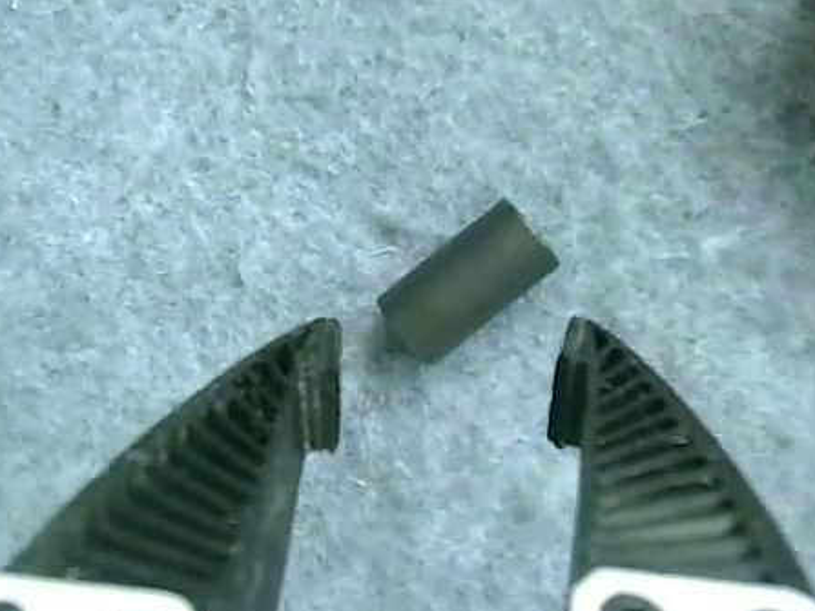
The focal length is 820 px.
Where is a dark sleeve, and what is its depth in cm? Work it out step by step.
Pixel: (469, 278)
Opposite edges: (436, 252), (489, 319)
Span in the image = √((489 - 436)² + (319 - 252)²) = 85 px
Real span ≈ 1.7 cm
Depth = focal length × real span / span in the image = 820 × 1.7 / 85 = 16.4 cm
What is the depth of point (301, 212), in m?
0.182
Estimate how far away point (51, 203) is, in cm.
19.2
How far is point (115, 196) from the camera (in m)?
0.189
